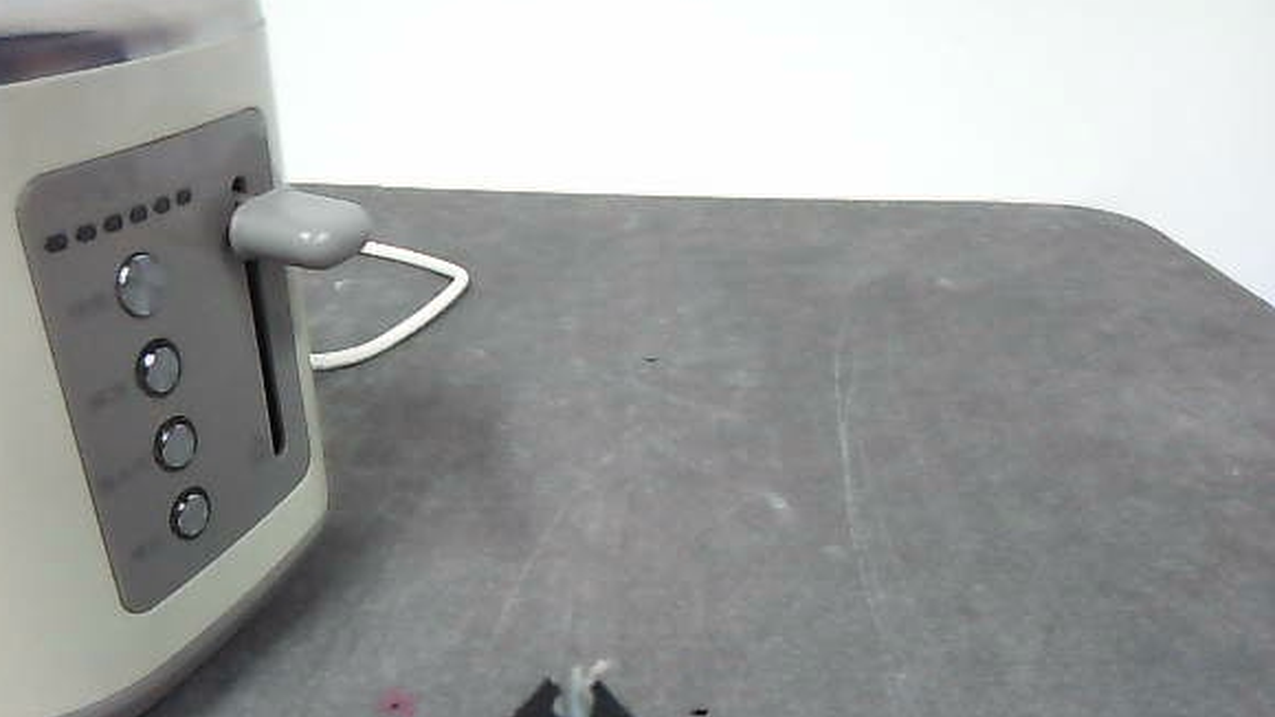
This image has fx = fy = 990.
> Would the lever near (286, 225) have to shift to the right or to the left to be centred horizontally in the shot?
right
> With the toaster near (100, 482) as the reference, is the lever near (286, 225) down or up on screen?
up
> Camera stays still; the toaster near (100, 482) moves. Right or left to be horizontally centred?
right
